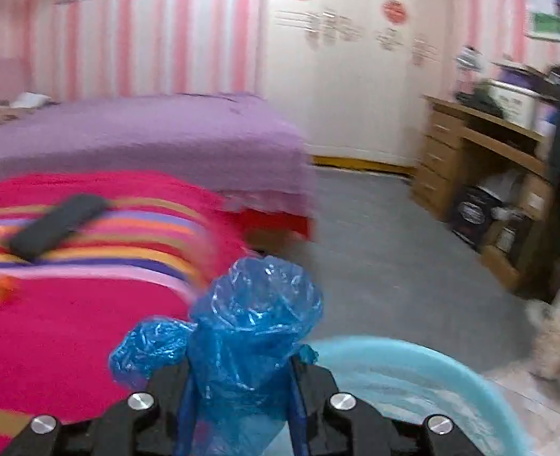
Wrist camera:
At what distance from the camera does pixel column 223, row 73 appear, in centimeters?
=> 271.6 cm
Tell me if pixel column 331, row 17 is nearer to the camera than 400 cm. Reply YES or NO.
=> YES
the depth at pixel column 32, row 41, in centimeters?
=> 209.3 cm
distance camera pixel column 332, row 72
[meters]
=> 2.280 m
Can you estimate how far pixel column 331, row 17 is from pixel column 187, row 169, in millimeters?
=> 1877 mm
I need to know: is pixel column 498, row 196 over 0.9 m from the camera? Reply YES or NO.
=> YES
